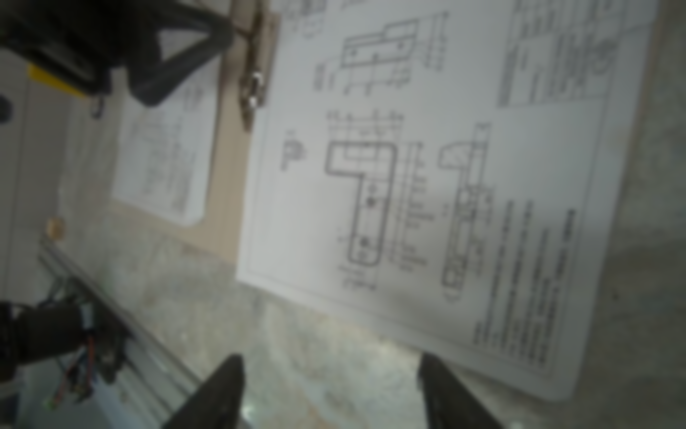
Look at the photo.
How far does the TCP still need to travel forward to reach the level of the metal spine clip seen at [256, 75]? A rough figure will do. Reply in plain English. The approach depth from the fingertips to the metal spine clip seen at [256, 75] is about 0.18 meters.
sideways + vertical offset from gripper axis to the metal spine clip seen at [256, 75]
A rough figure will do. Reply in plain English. Centering the claw on the metal spine clip seen at [256, 75] means moving it 0.06 meters left and 0.10 meters up.
